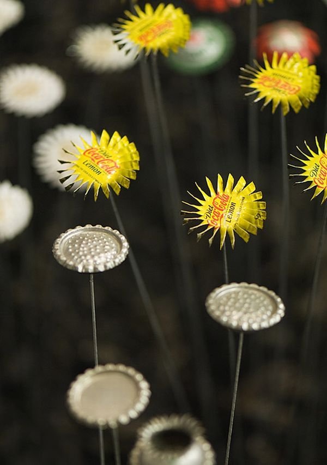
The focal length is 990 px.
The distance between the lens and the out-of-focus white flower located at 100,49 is 49.5 cm.
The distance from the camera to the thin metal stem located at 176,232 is 48.7 cm.
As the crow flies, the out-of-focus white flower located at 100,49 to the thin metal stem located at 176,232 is 9.9 cm.
